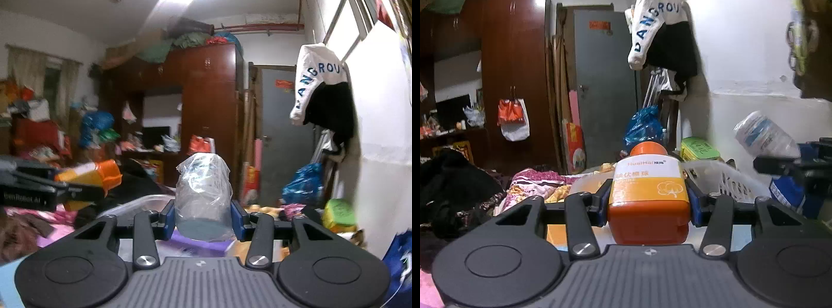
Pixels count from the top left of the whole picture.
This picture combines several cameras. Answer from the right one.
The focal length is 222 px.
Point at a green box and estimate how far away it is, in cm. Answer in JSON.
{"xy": [699, 151], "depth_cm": 125.8}
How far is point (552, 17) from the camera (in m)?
2.323
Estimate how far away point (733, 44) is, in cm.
102.2
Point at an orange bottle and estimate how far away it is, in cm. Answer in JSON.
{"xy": [649, 198], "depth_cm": 11.7}
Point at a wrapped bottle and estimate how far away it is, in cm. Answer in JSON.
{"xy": [764, 135], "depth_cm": 20.0}
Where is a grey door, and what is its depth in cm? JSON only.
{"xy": [604, 84], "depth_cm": 256.1}
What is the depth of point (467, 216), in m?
0.710
